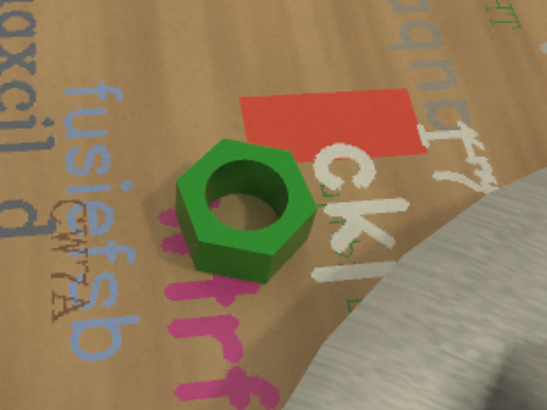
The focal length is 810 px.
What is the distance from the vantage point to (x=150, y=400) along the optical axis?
0.097 metres

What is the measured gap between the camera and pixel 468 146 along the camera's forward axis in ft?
0.402

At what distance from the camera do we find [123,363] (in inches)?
3.88

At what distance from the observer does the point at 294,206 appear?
10.3 cm

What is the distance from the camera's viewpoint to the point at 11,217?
10.7 centimetres

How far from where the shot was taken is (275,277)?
10.7 centimetres

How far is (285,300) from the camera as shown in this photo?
10.6 cm
